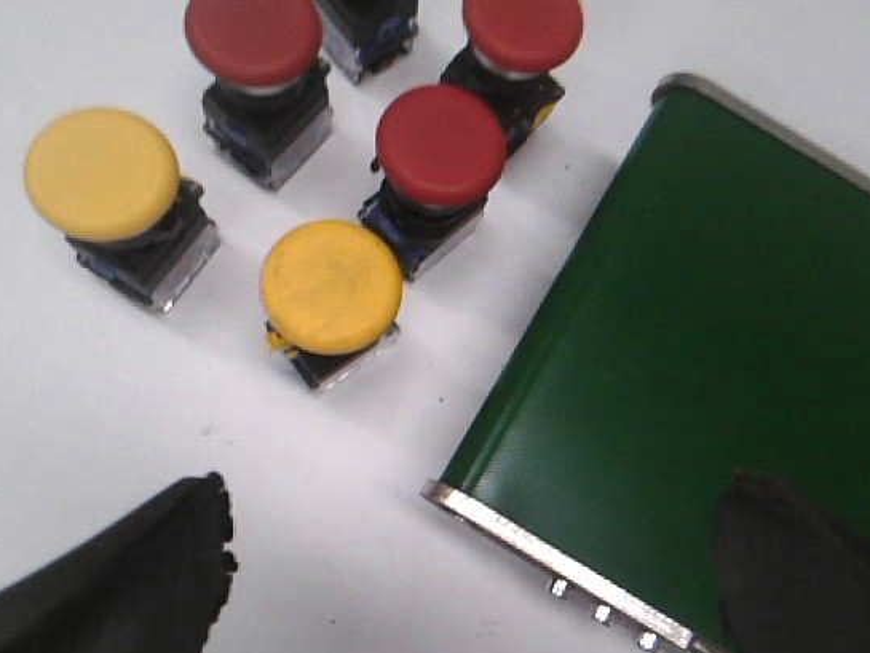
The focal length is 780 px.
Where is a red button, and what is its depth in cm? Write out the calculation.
Position in the image: (441, 147)
Edges: (377, 146), (505, 146)
Size in the image = 505 - 377 = 128 px
True size ~ 3.7 cm
Depth = focal length * true size / size in the image = 780 * 3.7 / 128 = 22.5 cm
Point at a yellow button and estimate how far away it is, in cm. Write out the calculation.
Position in the image: (101, 166)
Edges: (102, 109), (102, 240)
Size in the image = 240 - 109 = 131 px
True size ~ 3.6 cm
Depth = focal length * true size / size in the image = 780 * 3.6 / 131 = 21.4 cm
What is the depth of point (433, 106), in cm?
22.8
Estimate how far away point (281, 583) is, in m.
0.263
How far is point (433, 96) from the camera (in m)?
0.229
